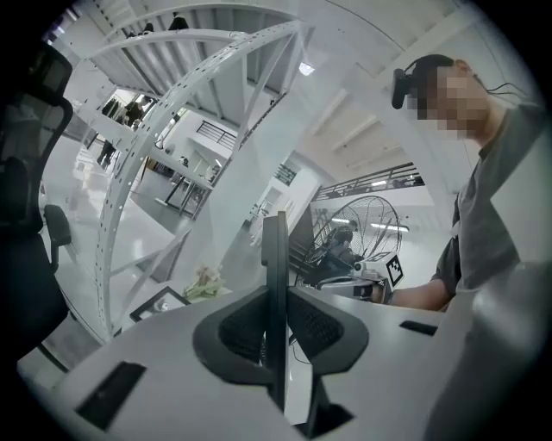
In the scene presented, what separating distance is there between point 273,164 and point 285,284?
66.3cm

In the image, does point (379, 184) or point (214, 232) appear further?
point (379, 184)

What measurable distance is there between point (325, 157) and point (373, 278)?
213.99 inches

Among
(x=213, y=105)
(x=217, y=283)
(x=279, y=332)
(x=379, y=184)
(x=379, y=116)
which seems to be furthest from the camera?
(x=379, y=184)

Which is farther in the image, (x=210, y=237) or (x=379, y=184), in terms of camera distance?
(x=379, y=184)

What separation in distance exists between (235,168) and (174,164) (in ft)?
1.056

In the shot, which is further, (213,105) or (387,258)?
(213,105)

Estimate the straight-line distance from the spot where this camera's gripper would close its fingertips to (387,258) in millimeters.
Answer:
236

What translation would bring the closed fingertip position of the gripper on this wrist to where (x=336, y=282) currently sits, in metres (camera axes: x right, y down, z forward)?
(0.110, 0.065, 0.111)

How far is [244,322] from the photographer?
66 mm

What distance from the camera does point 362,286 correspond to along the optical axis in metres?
0.195

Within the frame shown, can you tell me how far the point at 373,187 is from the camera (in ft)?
10.392

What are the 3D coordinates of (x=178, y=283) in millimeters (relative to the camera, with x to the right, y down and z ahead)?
(-337, 225, 371)

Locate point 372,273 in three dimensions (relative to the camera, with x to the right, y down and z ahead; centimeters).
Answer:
(19.7, 10.8, 21.6)

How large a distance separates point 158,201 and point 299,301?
2.909 metres

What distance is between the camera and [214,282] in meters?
0.431

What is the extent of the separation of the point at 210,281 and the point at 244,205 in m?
0.388

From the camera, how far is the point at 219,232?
2.112 ft

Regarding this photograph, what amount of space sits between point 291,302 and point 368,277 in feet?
0.716

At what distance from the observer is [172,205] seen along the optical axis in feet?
7.046

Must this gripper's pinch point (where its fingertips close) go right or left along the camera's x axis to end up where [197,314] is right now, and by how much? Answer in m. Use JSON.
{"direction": "left", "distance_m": 0.046}

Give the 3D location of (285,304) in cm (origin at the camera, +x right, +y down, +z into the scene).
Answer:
(0.9, 7.0, 9.6)

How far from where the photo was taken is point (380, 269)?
0.204 metres

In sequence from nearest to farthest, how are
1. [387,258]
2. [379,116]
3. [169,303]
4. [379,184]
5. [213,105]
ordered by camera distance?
[387,258]
[169,303]
[213,105]
[379,116]
[379,184]

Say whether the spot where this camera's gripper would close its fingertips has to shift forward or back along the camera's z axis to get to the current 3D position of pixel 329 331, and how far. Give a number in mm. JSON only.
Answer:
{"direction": "back", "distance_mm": 58}

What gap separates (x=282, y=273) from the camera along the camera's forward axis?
0.344 feet

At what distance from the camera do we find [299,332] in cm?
7.6
